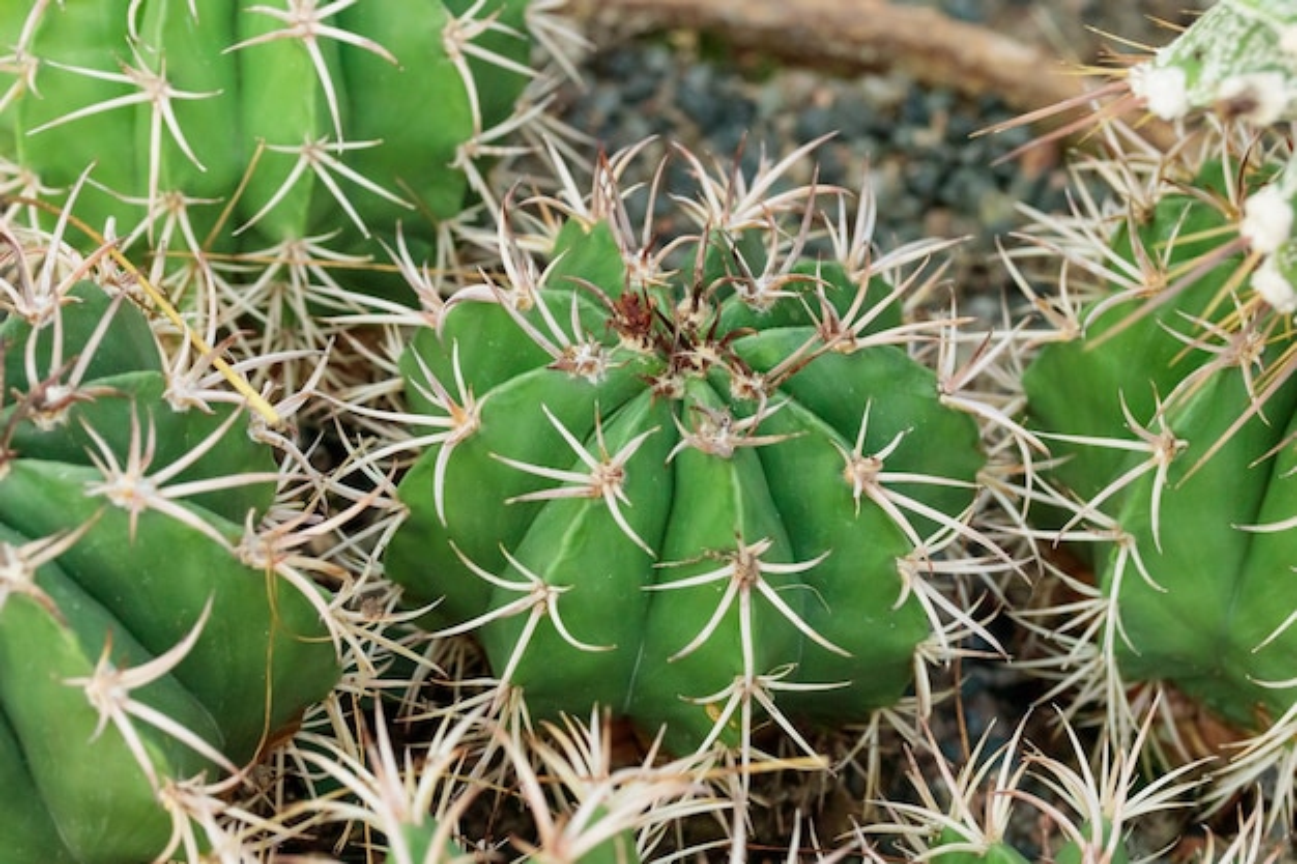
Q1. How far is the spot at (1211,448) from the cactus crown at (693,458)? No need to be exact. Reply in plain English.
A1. Straight line: 5 inches.

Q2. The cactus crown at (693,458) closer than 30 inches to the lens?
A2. yes

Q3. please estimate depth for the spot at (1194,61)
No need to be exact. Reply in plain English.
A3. Estimated at 20 inches.

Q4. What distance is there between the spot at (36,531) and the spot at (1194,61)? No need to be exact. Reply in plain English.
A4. Looks like 9 inches.

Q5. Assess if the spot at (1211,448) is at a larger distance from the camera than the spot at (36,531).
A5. yes

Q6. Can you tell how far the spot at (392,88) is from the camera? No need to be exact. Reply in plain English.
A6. 26 inches or so.

